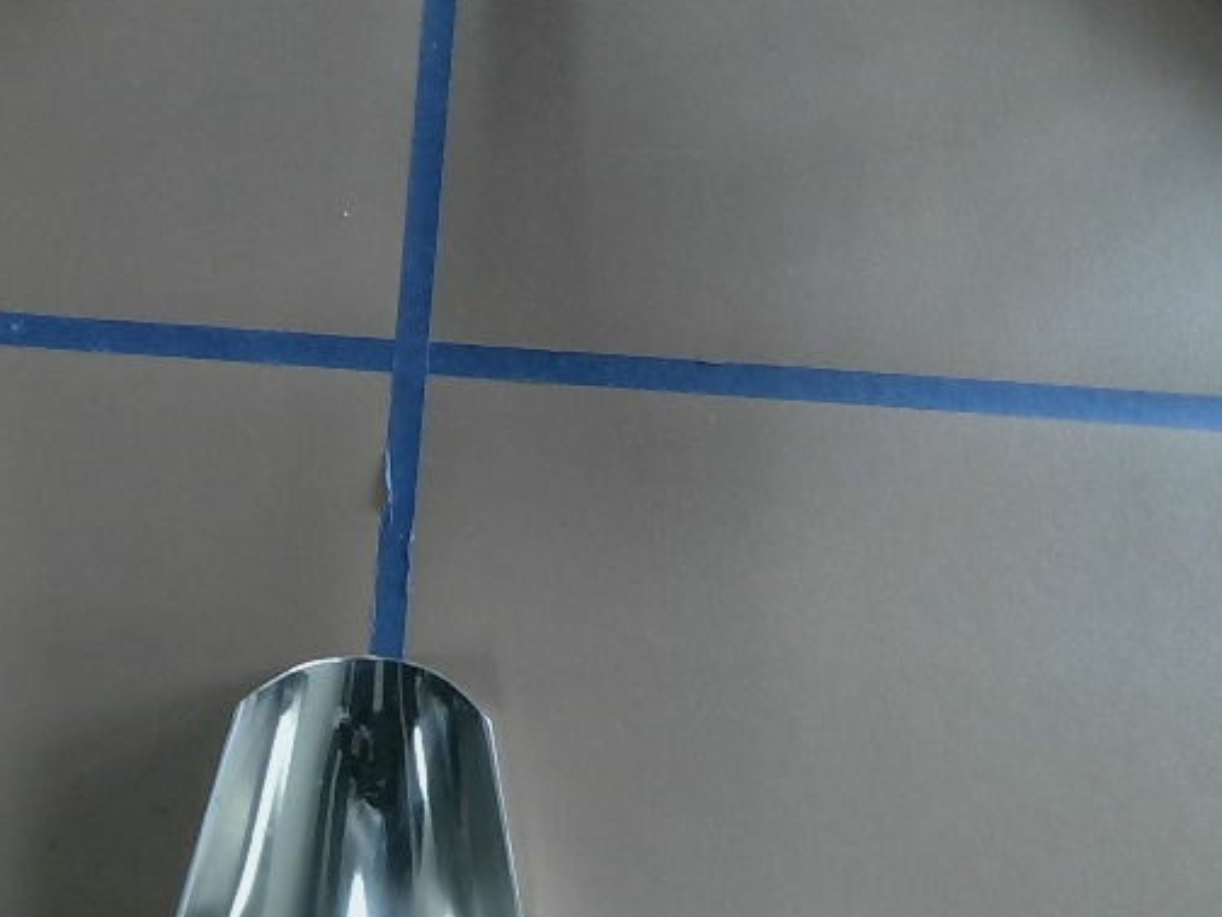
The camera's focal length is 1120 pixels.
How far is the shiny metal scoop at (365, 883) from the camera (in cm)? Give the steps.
Physical size ~ 8.8 cm
Endpoints: (187, 883), (512, 883)
Size in the image = 512 - 187 = 325 px
Distance = focal length * physical size / size in the image = 1120 * 8.8 / 325 = 30.3 cm
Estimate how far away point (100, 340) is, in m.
0.34
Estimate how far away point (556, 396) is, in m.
0.33
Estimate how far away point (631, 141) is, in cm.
33.8
